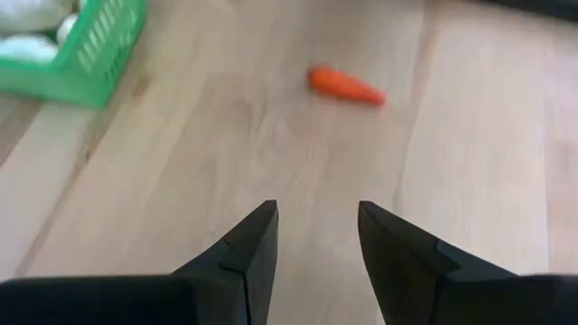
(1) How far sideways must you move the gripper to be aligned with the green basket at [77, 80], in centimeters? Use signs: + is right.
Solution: -12.5
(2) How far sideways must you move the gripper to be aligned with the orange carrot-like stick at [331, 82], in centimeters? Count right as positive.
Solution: 1.7
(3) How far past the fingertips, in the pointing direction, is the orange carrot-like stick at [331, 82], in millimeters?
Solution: 108
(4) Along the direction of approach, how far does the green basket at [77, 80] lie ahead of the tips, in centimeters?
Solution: 6.4
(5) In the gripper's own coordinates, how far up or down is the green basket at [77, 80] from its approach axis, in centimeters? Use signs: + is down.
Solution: -4.3
